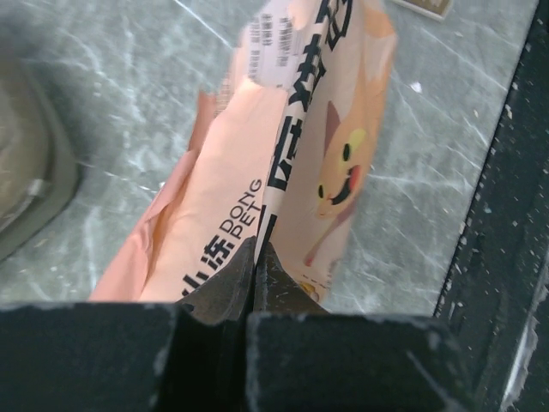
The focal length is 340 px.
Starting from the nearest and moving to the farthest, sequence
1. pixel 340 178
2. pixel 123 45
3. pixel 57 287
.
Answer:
1. pixel 340 178
2. pixel 57 287
3. pixel 123 45

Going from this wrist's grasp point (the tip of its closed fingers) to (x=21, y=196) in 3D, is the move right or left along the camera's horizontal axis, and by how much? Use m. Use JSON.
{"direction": "left", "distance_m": 0.183}

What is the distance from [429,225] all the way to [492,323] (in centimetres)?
8.8

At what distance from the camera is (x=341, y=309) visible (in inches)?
10.81

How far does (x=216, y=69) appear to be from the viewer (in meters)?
0.32

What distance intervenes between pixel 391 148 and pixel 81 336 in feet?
0.96

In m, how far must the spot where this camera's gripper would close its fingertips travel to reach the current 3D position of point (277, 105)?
0.08

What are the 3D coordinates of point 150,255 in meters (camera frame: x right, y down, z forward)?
(-0.061, 0.023, 0.165)

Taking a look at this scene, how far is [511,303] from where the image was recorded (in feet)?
0.85

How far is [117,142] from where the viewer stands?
1.058 feet

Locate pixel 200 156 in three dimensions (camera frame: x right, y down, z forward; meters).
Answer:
(-0.040, -0.028, 0.183)

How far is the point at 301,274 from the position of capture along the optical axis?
0.565 feet

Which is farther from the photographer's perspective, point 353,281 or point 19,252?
point 19,252

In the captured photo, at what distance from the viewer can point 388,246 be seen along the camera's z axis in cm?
27.8

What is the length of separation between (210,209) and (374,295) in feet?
0.56

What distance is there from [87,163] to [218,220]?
0.23m

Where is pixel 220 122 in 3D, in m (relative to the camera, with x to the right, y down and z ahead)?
(-0.030, -0.047, 0.186)

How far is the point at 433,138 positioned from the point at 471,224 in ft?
0.26

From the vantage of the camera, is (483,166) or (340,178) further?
(483,166)

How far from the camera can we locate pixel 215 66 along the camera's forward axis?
32.3 centimetres

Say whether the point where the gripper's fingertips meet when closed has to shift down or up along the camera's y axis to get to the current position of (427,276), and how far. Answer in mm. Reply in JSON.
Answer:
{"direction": "down", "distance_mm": 38}

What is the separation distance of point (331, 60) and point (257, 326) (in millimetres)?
133

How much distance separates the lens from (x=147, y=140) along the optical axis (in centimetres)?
31.9

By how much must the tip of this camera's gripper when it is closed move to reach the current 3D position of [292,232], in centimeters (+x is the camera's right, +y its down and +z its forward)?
(1.5, -0.7, 0.8)

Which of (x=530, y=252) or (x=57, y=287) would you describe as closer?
(x=530, y=252)

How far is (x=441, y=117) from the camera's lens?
0.950 feet

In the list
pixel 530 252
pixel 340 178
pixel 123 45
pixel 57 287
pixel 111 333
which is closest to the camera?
pixel 111 333
